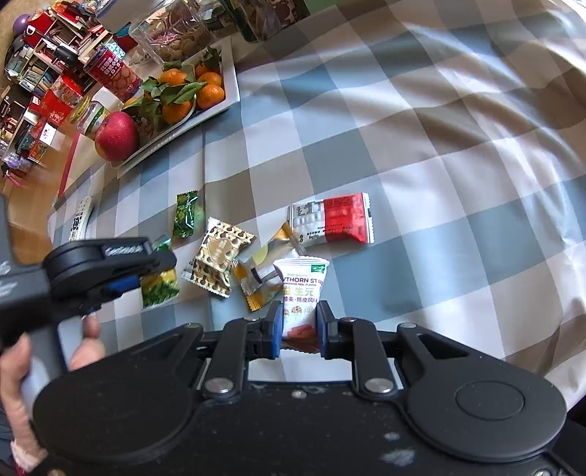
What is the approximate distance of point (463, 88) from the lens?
0.759 ft

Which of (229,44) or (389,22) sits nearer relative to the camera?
(389,22)

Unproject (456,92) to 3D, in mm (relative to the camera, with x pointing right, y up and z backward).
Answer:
(172, 163, -234)

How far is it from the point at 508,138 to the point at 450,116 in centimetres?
6.7

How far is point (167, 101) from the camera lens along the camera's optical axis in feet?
0.965

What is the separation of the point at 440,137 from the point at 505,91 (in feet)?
0.408

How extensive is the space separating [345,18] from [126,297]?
0.486 m

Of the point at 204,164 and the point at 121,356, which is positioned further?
the point at 204,164

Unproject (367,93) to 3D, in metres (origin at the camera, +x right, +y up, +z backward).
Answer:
(0.075, 0.167, -0.273)

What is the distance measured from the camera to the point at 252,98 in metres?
0.329

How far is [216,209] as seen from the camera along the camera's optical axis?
29.0 cm

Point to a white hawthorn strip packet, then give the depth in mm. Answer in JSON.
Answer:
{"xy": [302, 289], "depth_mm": 129}

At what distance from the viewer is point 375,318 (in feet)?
0.688

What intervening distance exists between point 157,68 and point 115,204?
376 millimetres

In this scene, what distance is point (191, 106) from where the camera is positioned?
1.056 feet

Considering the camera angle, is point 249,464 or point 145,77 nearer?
point 249,464

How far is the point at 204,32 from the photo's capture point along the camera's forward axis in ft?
1.354

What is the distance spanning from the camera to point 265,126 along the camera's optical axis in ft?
1.004
